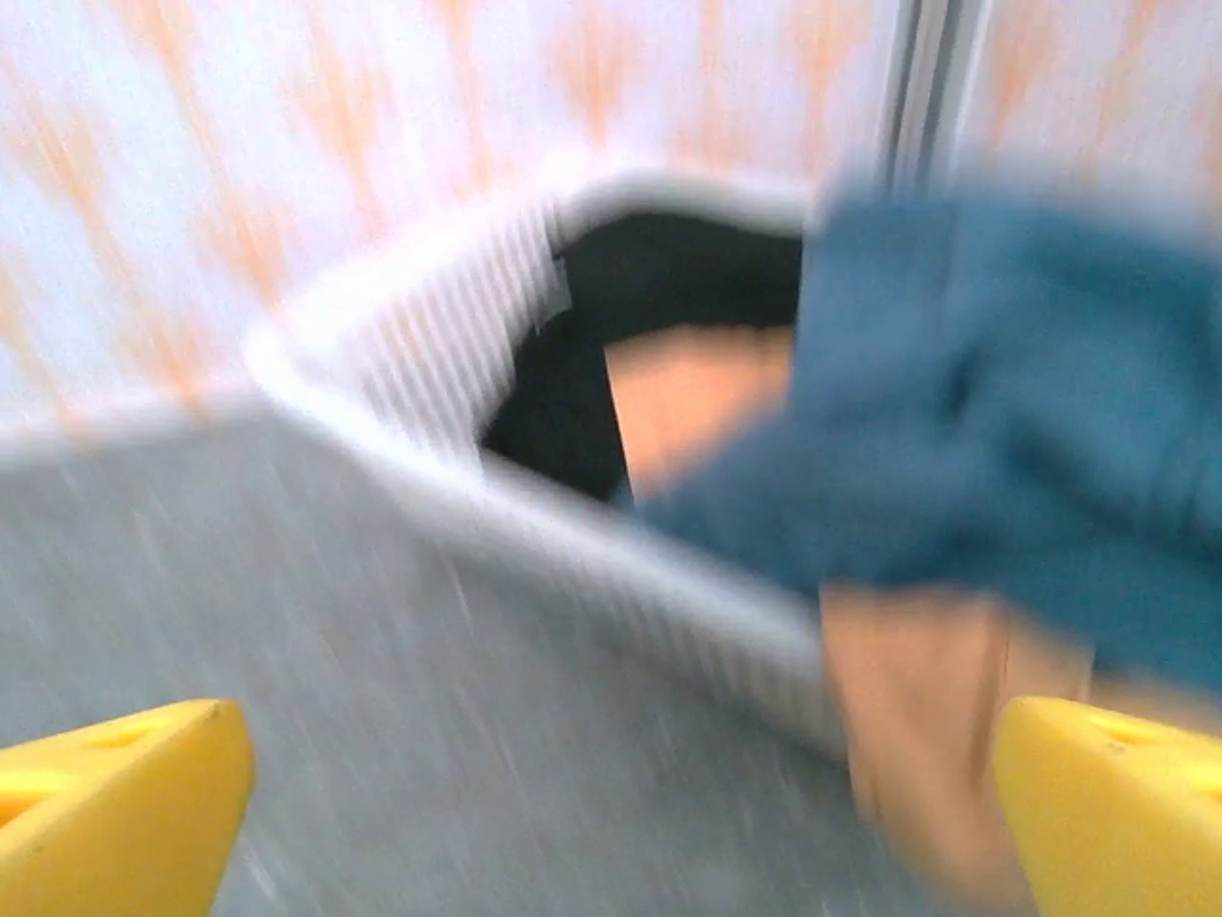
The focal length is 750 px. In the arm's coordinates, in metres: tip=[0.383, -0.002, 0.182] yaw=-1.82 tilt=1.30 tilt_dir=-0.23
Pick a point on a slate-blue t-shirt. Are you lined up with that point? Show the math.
Slate-blue t-shirt: at (993, 461)
Going straight down, the gripper lands: below the image
Offset right in the image ≈ 0.087 m
Offset up in the image ≈ 0.087 m
Image right, in the arm's axes = (cos(yaw), sin(yaw)) = (cos(-1.82), sin(-1.82)) = (-0.247, -0.969)
Image up, in the arm's axes = (-sin(yaw), cos(yaw)) = (0.969, -0.247)
Move = offset right × image right + offset up × image up = 0.087 × (-0.247, -0.969) + 0.087 × (0.969, -0.247) = (0.063, -0.106) m
Target = tip + move = (0.383, -0.002) + (0.063, -0.106) = (0.446, -0.108) m
Length of the move = √(0.063² + (-0.106)²) = 0.123 m
Lined up (within 0.02 m)? 0.123 ≥ 0.02, so no
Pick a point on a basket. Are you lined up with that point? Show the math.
Basket: at (430, 352)
Going straight down, the gripper lands: below the image
Offset right in the image ≈ -0.104 m
Offset up in the image ≈ 0.268 m
Image right, in the arm's axes = (cos(yaw), sin(yaw)) = (cos(-1.82), sin(-1.82)) = (-0.247, -0.969)
Image up, in the arm's axes = (-sin(yaw), cos(yaw)) = (0.969, -0.247)
Move = offset right × image right + offset up × image up = -0.104 × (-0.247, -0.969) + 0.268 × (0.969, -0.247) = (0.285, 0.035) m
Target = tip + move = (0.383, -0.002) + (0.285, 0.035) = (0.668, 0.033) m
Length of the move = √(0.285² + 0.035²) = 0.287 m
Lined up (within 0.02 m)? 0.287 ≥ 0.02, so no
